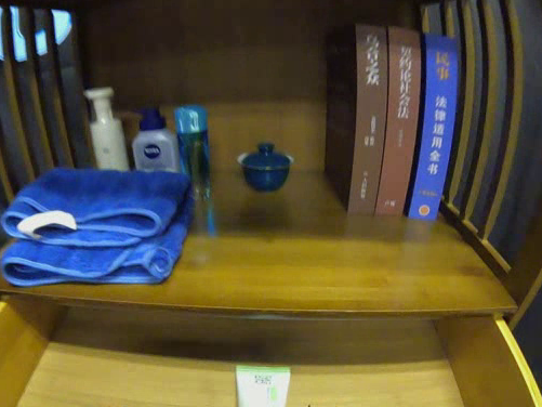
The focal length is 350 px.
Operator: camera to pixel <68, 148> distance pls
Give it in m.
Robot: Around 0.445 meters.
Operator: In three-dimensional space, how far apart are the wooden drawer located at <128, 390> and the countertop located at <301, 271>? Give it in m.
Robot: It comes to 0.223 meters.
Operator: quick q: the wooden drawer located at <128, 390> under 0.53 meters from the cam? Write 1 for yes and 0 for no.
Robot: 1
